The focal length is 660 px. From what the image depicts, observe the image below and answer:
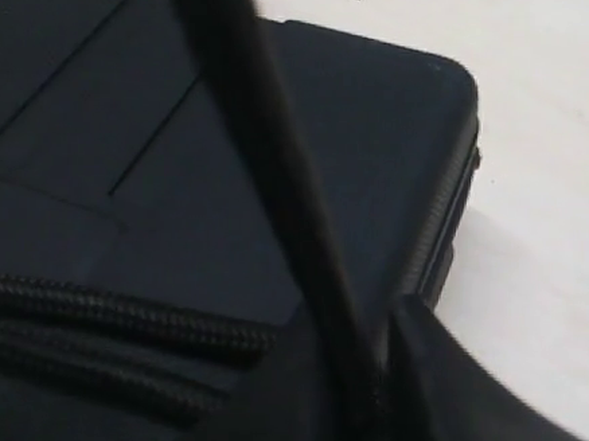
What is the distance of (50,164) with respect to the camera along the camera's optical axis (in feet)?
0.56

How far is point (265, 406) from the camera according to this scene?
0.08m

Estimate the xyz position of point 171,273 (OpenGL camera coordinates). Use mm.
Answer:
(-27, -12, -151)

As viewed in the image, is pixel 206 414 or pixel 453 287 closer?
pixel 206 414

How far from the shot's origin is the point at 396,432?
0.11 m

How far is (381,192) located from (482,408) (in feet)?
0.27

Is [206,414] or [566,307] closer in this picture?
[206,414]

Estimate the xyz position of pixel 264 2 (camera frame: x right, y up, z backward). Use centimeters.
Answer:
(-1.5, 10.6, -32.0)

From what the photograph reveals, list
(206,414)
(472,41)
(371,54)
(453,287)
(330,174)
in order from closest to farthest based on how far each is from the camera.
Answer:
(206,414)
(330,174)
(371,54)
(453,287)
(472,41)

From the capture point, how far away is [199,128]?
0.574 feet

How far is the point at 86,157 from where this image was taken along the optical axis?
171 millimetres

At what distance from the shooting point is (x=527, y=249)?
0.734 ft

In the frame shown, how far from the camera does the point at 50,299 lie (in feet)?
0.48

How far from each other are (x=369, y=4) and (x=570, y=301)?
0.17 meters

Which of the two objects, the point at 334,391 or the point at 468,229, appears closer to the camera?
the point at 334,391

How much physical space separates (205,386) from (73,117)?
0.280 ft

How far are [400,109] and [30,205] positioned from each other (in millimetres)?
95

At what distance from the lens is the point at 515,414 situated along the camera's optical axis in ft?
0.25

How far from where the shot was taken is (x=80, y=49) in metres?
0.20

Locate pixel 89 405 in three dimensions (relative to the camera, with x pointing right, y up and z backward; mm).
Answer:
(-40, -36, -136)

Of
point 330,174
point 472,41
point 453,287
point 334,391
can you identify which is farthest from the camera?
point 472,41

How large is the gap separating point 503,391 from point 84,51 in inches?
6.24
